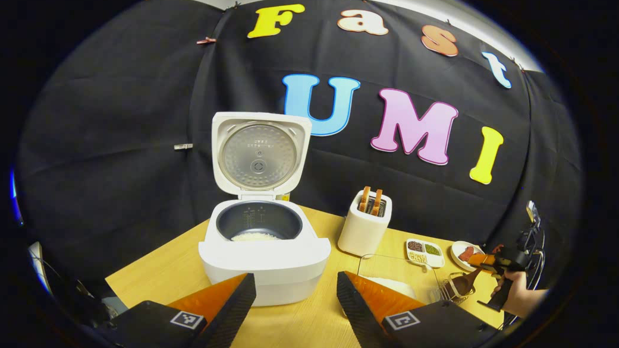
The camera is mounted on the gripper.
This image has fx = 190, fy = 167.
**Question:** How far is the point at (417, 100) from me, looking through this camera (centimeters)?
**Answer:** 61.3 centimetres.

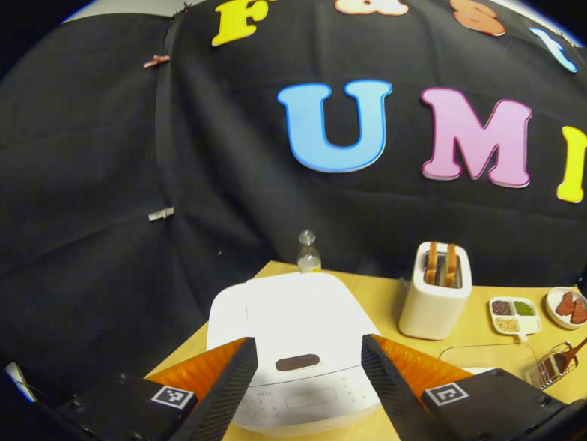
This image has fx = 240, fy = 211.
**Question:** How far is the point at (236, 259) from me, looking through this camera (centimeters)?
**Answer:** 88.3 centimetres.

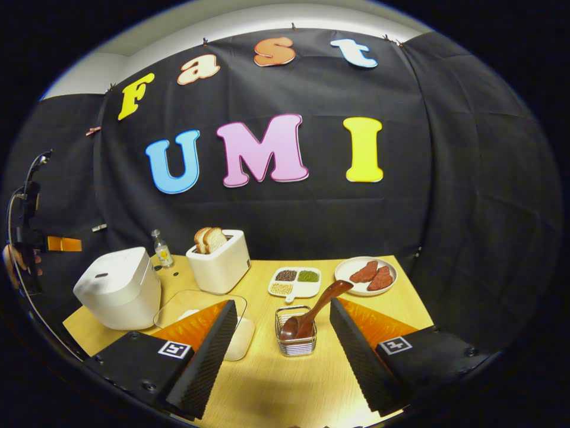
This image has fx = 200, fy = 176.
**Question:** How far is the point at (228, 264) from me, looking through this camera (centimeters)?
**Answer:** 55.7 centimetres.

